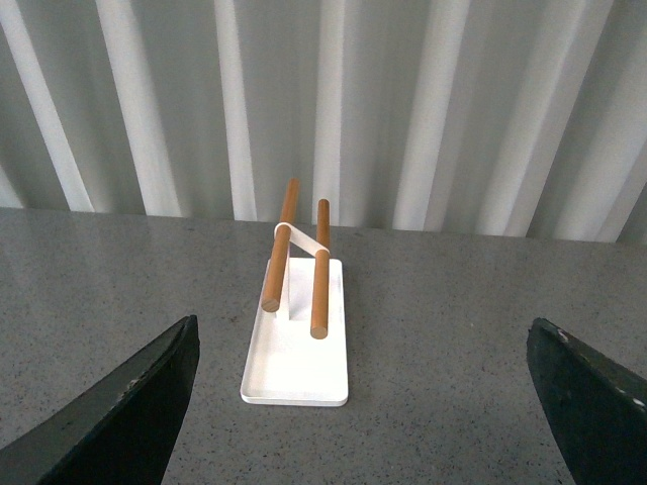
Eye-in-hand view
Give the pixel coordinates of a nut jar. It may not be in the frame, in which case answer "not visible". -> not visible
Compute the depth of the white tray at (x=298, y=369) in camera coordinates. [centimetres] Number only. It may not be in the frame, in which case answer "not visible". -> 43.0
